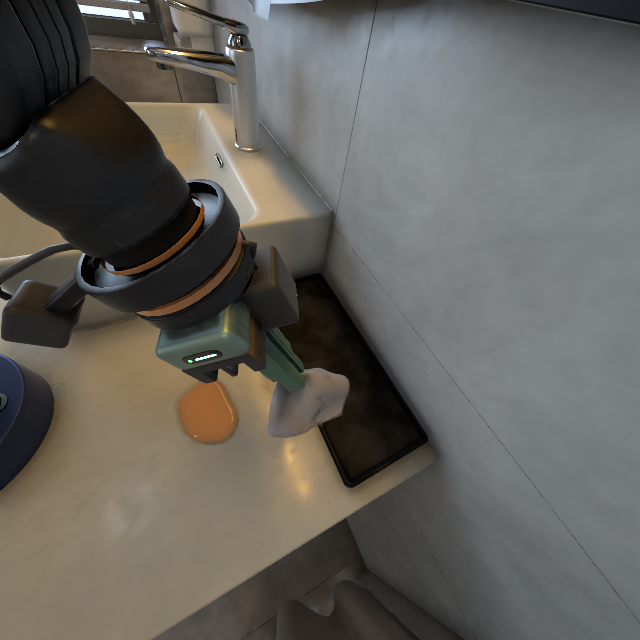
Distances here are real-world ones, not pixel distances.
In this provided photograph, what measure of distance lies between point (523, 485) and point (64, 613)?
1.358 feet

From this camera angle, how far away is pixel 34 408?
10.90 inches

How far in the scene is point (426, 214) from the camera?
0.24 metres

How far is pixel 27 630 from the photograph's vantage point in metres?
0.21

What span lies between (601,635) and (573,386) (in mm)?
217

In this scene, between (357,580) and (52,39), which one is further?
(357,580)

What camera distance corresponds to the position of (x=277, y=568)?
2.707 ft

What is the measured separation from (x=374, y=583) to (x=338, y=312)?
0.83m

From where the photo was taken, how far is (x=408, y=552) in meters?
0.51

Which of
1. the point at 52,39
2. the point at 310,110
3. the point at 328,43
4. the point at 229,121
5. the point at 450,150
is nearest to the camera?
the point at 52,39

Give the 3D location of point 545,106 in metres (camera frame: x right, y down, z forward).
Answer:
(0.131, -0.124, 0.149)

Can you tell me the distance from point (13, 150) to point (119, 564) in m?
0.34

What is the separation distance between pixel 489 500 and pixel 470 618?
261mm

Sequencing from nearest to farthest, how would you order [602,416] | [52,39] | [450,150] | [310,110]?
[52,39] < [602,416] < [450,150] < [310,110]

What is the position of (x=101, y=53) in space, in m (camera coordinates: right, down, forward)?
(-0.623, -0.760, 0.729)

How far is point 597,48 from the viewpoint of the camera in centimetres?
12.6

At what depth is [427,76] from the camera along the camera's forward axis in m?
0.21

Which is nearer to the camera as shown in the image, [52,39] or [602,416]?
[52,39]

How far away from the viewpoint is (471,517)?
0.31 metres

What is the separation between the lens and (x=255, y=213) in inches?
14.73

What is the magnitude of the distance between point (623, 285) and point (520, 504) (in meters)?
0.22

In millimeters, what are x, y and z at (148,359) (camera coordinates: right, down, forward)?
(-238, 55, 355)

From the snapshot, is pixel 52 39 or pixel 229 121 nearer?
pixel 52 39
